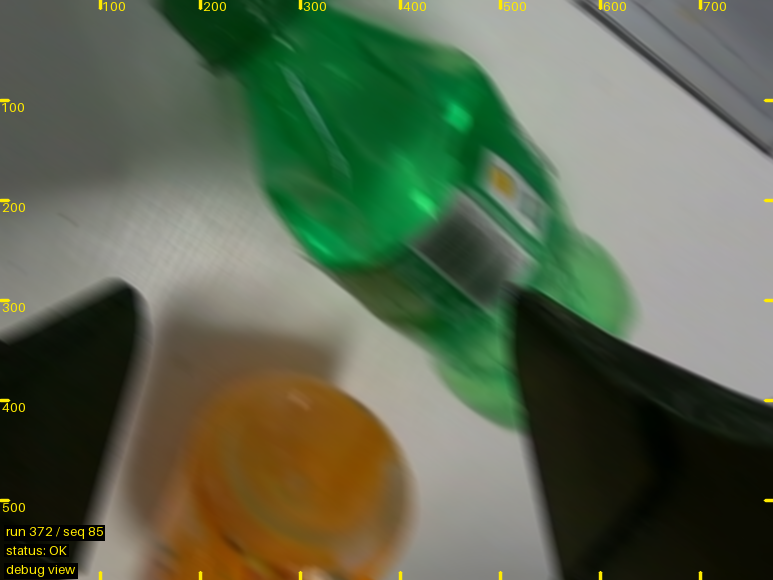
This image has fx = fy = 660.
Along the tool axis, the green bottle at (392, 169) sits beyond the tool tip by 0.016m.
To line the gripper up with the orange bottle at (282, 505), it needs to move 0.010m left.
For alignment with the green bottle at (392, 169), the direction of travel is right.
